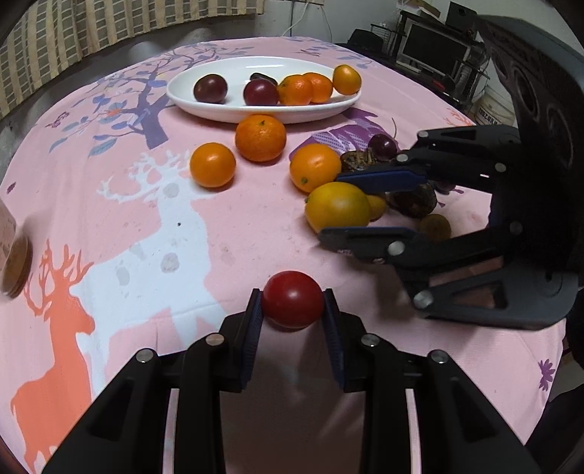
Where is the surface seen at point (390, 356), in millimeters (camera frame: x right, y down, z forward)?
(33, 40, 66)

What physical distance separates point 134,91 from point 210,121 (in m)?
0.245

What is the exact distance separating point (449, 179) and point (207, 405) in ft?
0.520

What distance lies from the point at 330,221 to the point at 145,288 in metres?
0.120

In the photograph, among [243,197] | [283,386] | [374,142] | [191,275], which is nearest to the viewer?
[283,386]

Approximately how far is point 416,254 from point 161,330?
0.136 meters

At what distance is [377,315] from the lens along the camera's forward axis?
0.128m

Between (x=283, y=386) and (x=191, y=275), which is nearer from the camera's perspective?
(x=283, y=386)

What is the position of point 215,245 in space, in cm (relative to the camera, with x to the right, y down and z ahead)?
(-4.9, 0.5, 14.4)

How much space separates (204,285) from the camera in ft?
0.420

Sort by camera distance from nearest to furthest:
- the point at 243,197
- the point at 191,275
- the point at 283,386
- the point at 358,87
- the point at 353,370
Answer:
the point at 353,370 < the point at 283,386 < the point at 191,275 < the point at 243,197 < the point at 358,87

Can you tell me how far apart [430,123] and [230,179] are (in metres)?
0.327

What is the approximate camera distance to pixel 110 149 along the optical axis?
19.2 centimetres

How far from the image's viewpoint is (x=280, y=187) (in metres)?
0.181

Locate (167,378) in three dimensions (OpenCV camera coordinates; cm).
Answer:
(-4.3, 4.9, 6.1)

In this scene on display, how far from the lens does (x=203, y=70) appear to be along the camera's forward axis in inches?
11.04

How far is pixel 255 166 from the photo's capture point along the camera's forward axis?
0.192 meters

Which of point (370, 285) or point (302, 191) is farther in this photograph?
point (302, 191)

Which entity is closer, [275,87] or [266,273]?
[266,273]

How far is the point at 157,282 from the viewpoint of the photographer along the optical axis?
0.124 metres

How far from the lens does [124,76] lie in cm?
33.7

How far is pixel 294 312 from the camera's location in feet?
0.335

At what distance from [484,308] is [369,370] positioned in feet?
0.171
